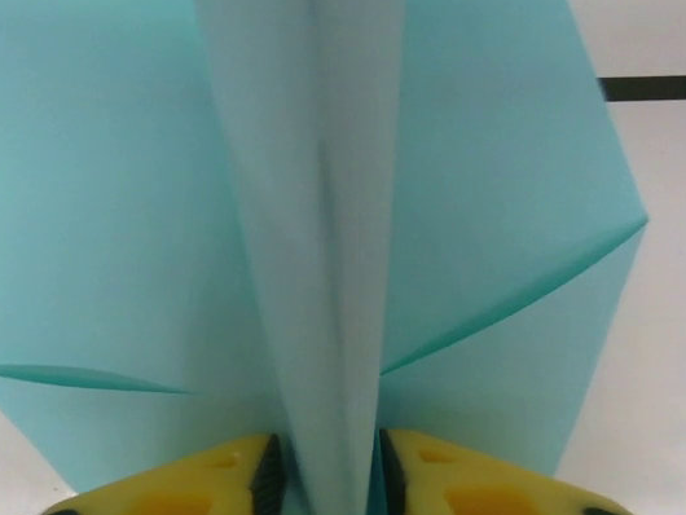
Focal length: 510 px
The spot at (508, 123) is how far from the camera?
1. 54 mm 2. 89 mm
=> 2. 89 mm
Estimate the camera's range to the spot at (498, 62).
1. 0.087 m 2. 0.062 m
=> 1. 0.087 m
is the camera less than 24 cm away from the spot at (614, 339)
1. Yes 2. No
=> 1. Yes
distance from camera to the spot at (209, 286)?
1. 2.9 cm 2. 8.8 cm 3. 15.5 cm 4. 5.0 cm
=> 2. 8.8 cm
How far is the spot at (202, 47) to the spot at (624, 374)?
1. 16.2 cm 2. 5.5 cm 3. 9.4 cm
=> 3. 9.4 cm
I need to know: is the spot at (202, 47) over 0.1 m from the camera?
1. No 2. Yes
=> 1. No
